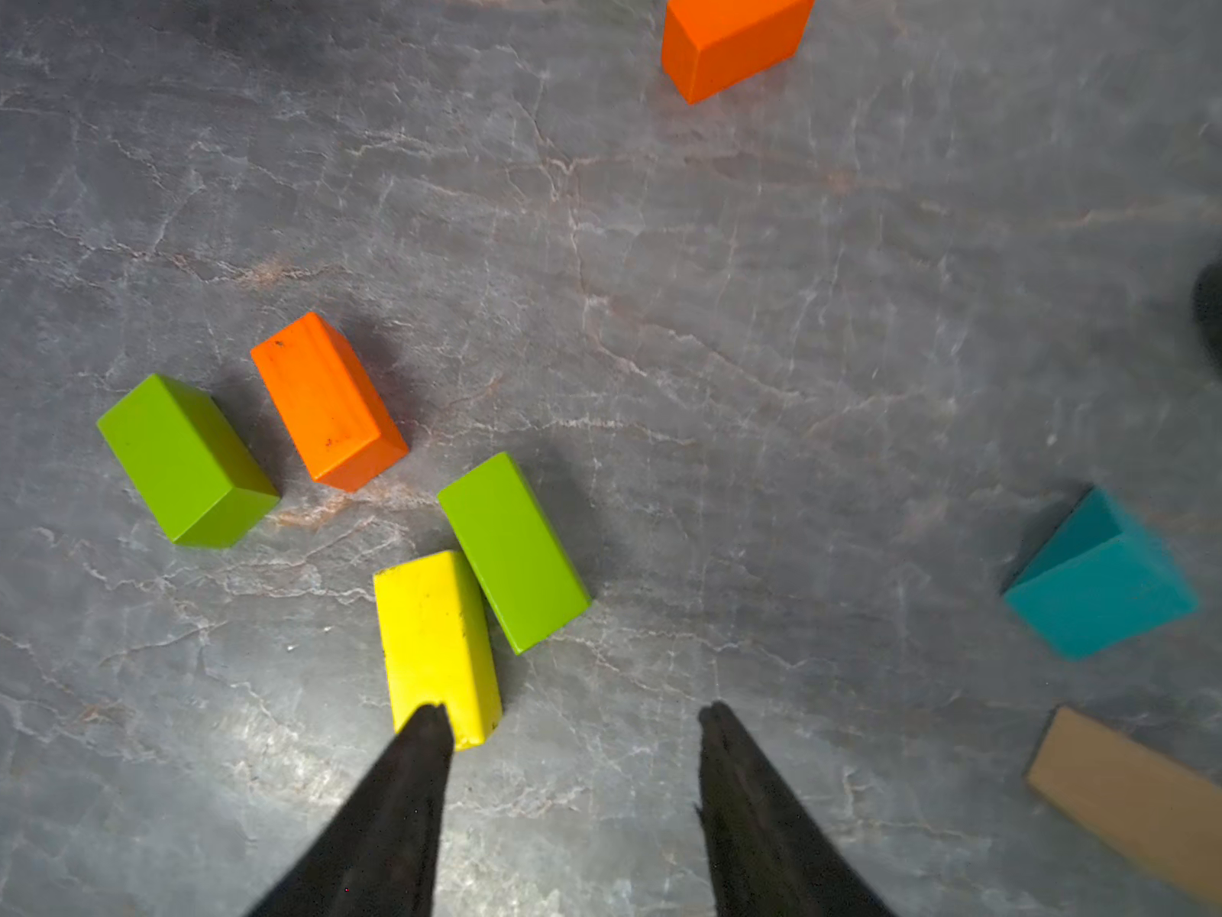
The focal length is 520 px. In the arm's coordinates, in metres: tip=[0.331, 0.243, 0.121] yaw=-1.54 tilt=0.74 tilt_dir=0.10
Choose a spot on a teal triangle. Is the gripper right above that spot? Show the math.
Teal triangle: pixel (1100, 575)
Going straight down, the gripper lands at: (583, 669)
Error right in the image ≈ 0.178 m
Error up in the image ≈ 0.033 m
Image right, in the arm's axes = (cos(yaw), sin(yaw)) = (cos(-1.54), sin(-1.54)) = (0.031, -1.000)
Image up, in the arm's axes = (-sin(yaw), cos(yaw)) = (1.000, 0.031)
Move = error right × image right + error up × image up = 0.178 × (0.031, -1.000) + 0.033 × (1.000, 0.031) = (0.039, -0.177) m
New position = tip + move = (0.331, 0.243) + (0.039, -0.177) = (0.370, 0.066) m
Distance to move = √(0.039² + (-0.177)²) = 0.181 m
Lined up (within 0.02 m)? 0.181 ≥ 0.02, so no
